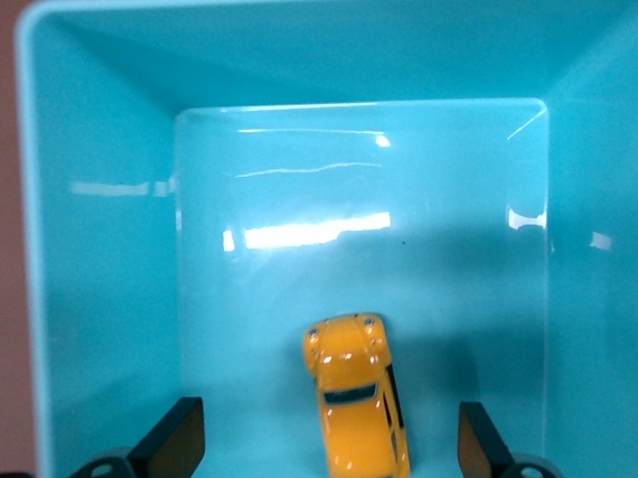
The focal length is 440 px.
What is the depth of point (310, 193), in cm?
25.8
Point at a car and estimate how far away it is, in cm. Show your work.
Position in the image: (358, 403)
Edges: (320, 416), (397, 400)
Size in the image = sqrt((397 - 320)^2 + (416 - 400)^2) = 79 px
Real size: about 4.3 cm
Distance from the camera = focal length * real size / size in the image = 440 * 4.3 / 79 = 23.9 cm
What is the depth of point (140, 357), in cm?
22.8
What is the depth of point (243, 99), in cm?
24.6
